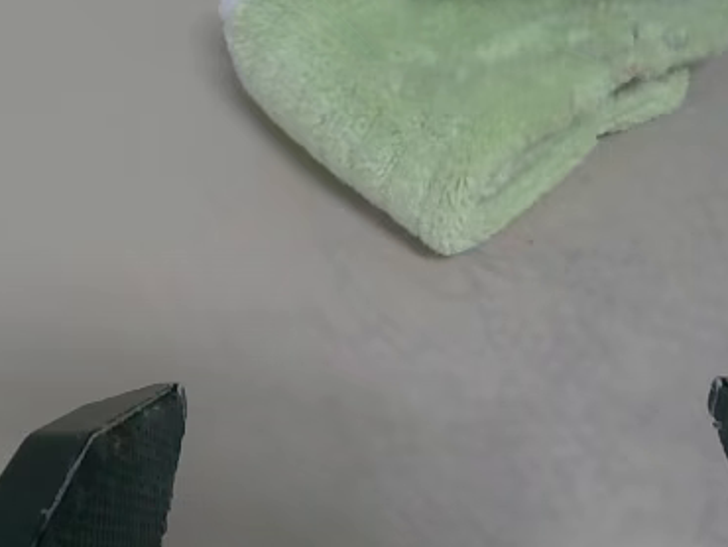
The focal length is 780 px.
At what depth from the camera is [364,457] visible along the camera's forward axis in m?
0.18

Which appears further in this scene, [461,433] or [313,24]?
[313,24]

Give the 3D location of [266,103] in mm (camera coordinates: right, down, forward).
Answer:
(-29, -51, 241)

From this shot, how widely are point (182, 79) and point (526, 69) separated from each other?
12.0cm

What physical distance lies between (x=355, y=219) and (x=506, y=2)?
0.284 feet

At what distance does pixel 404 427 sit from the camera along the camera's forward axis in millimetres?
186

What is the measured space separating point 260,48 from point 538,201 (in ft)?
0.31

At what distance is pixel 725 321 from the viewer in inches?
8.37

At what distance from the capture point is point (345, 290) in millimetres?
214

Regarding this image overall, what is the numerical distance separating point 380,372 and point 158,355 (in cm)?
5.7

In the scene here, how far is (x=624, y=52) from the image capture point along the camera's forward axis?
0.806 ft

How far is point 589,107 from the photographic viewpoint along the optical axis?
9.38 inches

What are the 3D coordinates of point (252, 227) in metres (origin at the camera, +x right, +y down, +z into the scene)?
(-0.032, -0.013, 0.230)

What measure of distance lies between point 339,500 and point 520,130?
0.11 m

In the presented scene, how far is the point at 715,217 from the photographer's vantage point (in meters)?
0.24

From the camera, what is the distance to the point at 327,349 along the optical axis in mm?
201

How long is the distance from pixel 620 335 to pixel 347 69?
0.11m

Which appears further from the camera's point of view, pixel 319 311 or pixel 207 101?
pixel 207 101

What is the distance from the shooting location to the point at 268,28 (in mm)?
240

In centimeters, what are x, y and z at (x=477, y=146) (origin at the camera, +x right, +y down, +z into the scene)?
(3.1, -3.4, 21.5)
